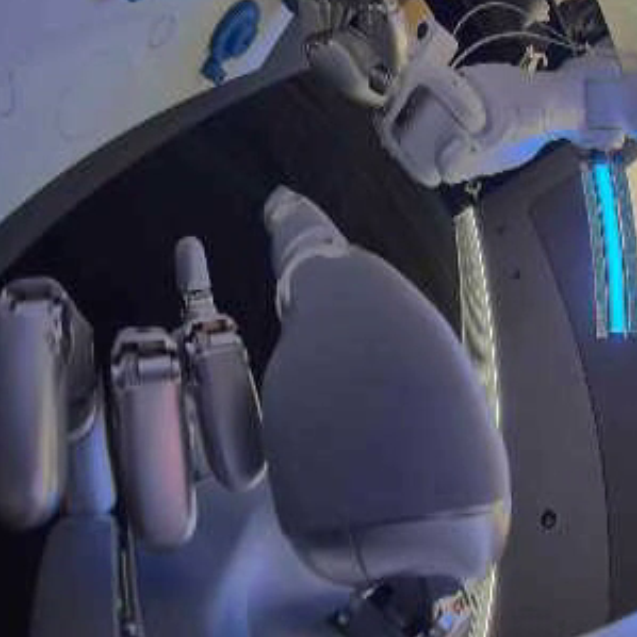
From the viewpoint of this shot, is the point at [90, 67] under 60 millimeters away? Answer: no
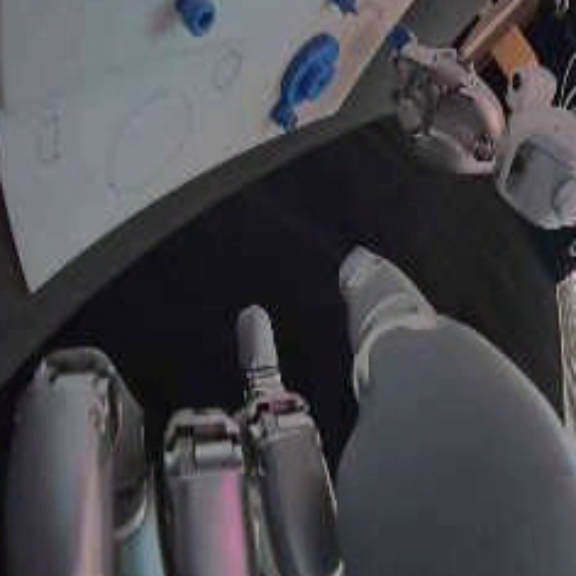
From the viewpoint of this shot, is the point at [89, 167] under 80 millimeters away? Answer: no
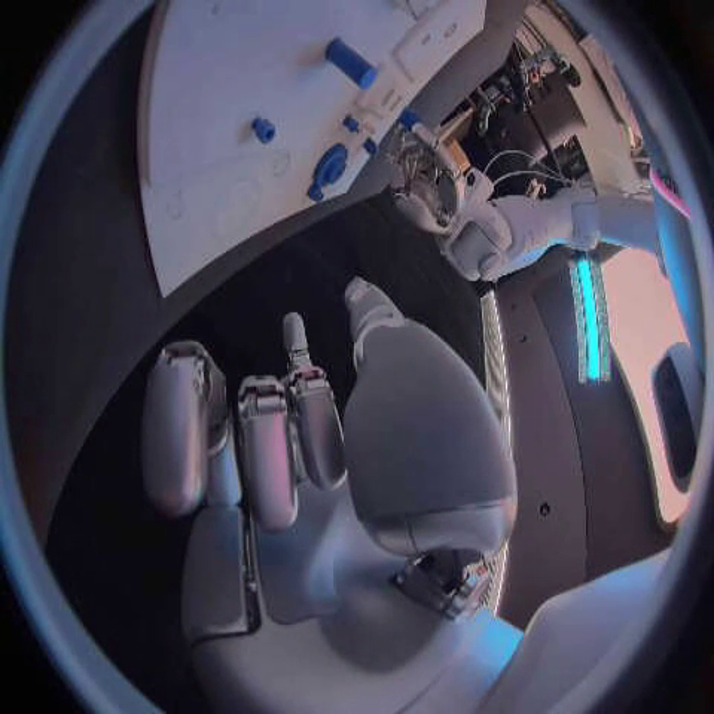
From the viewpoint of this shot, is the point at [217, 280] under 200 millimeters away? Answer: no
